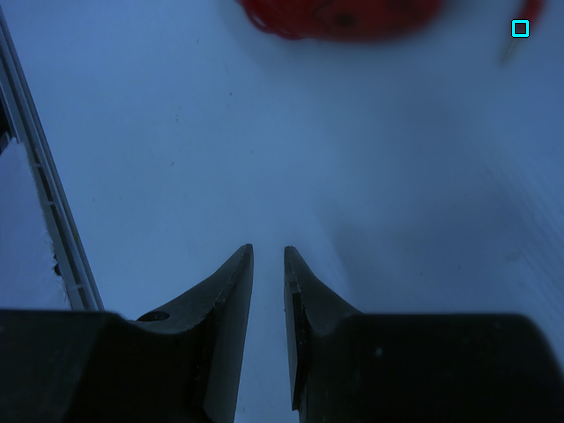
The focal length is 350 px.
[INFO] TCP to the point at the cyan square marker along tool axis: 8.1 cm
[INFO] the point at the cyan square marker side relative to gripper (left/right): Right
